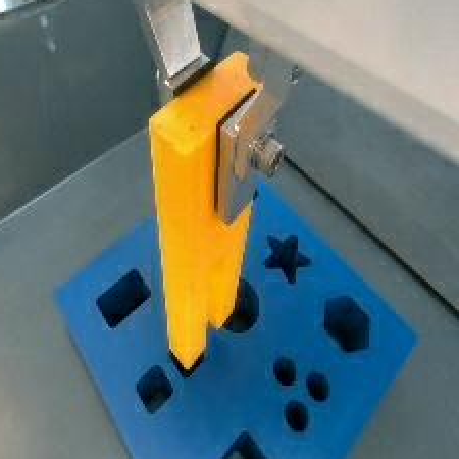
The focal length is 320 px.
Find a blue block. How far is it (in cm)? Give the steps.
Location: (292, 390)
Endpoints: (130, 453), (332, 251)
Apparent span = √((332 - 130)² + (453 - 251)²) = 286 px
True span ≈ 22.4 cm
Depth = focal length · true span / apparent span = 320 · 22.4 / 286 = 25.1 cm
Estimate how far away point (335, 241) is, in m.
0.377
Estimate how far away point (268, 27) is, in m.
0.076
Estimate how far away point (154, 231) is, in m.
0.315
